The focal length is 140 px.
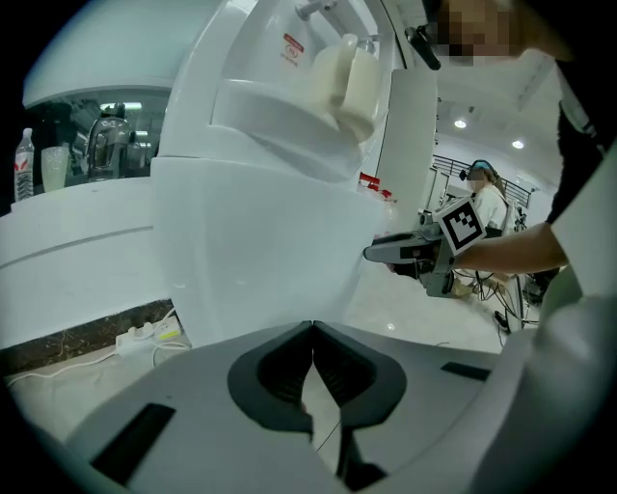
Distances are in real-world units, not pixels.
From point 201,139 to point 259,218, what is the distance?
0.078 m

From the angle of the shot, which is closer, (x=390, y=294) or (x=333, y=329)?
(x=333, y=329)

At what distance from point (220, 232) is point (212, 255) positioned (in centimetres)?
1.9

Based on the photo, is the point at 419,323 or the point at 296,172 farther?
the point at 419,323

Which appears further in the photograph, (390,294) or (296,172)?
(390,294)

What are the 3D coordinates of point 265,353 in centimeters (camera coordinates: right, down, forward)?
(-2.2, 5.1, 6.1)

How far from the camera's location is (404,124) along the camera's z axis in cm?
88.5

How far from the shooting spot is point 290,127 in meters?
0.095

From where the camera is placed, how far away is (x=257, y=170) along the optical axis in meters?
0.104

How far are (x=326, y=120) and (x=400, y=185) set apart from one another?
1.263 m

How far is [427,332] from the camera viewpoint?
479 mm

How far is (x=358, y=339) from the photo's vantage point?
0.250ft

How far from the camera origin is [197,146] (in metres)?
0.067

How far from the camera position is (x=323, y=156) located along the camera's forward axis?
139 mm

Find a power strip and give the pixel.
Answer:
(145, 336)

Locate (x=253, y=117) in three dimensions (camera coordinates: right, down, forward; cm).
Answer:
(-4.0, -9.1, 7.7)

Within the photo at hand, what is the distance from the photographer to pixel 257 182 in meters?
0.107

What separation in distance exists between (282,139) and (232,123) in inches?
1.61
